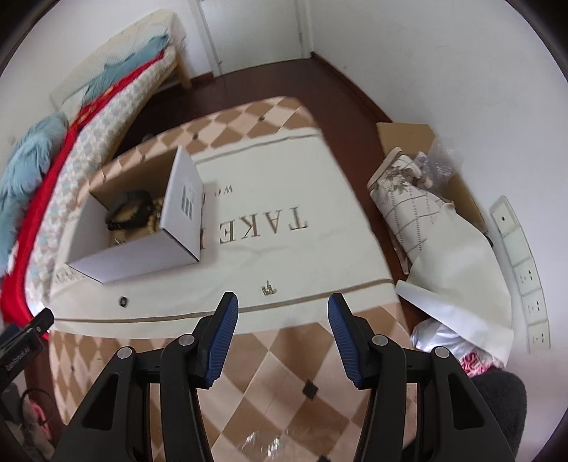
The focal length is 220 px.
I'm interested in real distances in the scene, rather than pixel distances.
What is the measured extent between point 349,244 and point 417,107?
812 mm

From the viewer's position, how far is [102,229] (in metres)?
0.251

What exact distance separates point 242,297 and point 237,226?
0.079 metres

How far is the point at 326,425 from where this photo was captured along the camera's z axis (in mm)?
140

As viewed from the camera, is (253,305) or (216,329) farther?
(253,305)

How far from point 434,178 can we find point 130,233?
0.794 metres

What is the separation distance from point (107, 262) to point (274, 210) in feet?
0.665

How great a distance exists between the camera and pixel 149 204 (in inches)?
9.87

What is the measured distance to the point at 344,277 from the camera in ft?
0.657

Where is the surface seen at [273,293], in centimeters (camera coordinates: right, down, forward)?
(-0.9, 4.8, 20.2)

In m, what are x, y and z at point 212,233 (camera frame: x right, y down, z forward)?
(-0.079, -0.010, 0.241)

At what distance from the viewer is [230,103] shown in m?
1.241

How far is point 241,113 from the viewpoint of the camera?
0.350 m

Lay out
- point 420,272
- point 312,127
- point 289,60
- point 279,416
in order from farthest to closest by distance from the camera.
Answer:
point 289,60 → point 420,272 → point 312,127 → point 279,416

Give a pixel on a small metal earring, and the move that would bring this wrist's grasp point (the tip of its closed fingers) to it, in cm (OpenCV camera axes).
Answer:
(267, 290), offset (-1.5, 0.9, 7.5)

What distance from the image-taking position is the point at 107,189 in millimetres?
235

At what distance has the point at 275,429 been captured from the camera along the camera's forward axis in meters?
0.143
